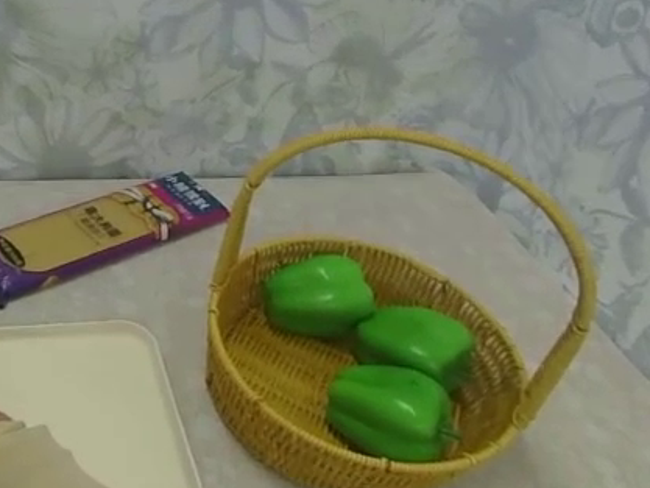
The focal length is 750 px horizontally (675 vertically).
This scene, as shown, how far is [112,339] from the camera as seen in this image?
65.8 centimetres

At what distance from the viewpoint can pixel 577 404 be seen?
79.7 centimetres

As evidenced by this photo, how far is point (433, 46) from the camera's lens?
0.897 meters

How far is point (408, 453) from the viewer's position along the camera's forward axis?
0.623 metres

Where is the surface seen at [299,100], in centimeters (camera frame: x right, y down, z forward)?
(-2.5, -18.5, 89.4)

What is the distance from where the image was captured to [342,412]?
649mm

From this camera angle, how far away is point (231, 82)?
0.835m

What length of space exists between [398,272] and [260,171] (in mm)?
216

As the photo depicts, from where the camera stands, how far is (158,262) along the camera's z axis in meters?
0.763

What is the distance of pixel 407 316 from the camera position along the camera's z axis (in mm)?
714

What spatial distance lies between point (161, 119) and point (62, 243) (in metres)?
0.212

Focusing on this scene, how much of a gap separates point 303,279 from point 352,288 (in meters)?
0.043

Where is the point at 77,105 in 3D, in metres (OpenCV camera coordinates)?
(-0.260, -0.164, 0.778)

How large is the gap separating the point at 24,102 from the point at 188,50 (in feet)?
0.621

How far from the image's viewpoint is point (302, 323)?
733mm

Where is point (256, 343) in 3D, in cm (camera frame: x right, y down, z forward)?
(-6.2, 10.1, 71.7)
